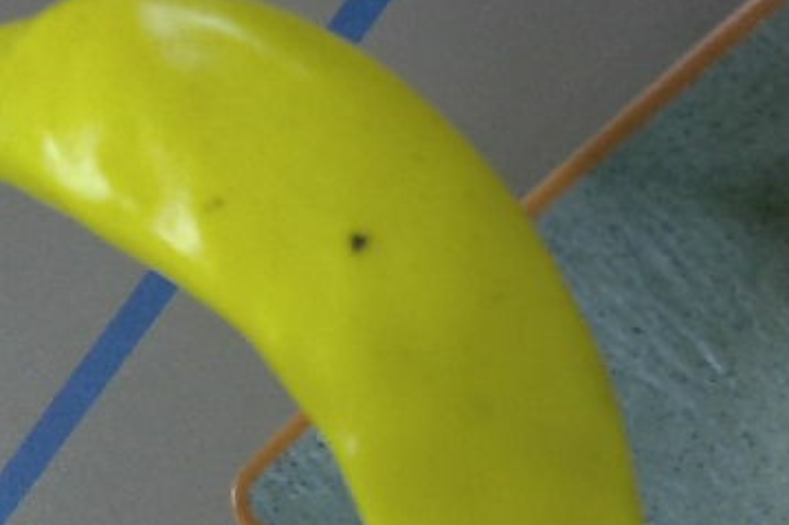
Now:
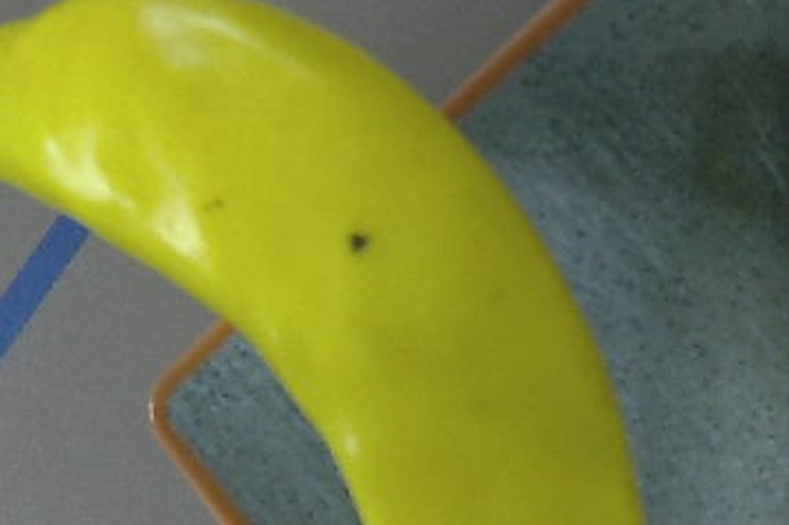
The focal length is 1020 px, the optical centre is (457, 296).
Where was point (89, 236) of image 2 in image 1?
[157, 315]
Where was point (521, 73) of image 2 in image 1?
[584, 184]
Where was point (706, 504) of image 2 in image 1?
out of view
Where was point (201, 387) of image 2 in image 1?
[280, 477]
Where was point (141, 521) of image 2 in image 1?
out of view
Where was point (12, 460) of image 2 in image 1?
out of view
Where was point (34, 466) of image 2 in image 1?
out of view
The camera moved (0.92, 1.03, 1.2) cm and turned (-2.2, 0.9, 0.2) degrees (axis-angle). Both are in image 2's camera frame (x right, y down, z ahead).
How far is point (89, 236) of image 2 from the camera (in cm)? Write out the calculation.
Match in image 1: (157, 315)
Lens distortion: small
Without the rotation = (157, 315) rotated by (2.2, -0.9, -0.2) degrees = (140, 277)
Shift in x = 140 - 89 = 51 px
Pixels from centre = 140 - 457 = -317 px
Depth = (focal length · move right - pixels from centre · move ahead) / shift = (1020 · 0.92 - (-317) · 1.2) / 51 = (938.4 - (-380.4)) / 51 = 1318.8 / 51 = 25.9 cm
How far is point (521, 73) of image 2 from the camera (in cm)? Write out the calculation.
Match in image 1: (584, 184)
Lens distortion: small
Without the rotation = (584, 184) rotated by (2.2, -0.9, -0.2) degrees = (568, 144)
Shift in y = 144 - 73 = 71 px
Pixels from centre = 144 - 296 = -152 px
Depth = (focal length · move down - pixels from centre · move ahead) / shift = (1020 · 1.03 - (-152) · 1.2) / 71 = (1050.6 - (-182.4)) / 71 = 1233 / 71 = 17.4 cm
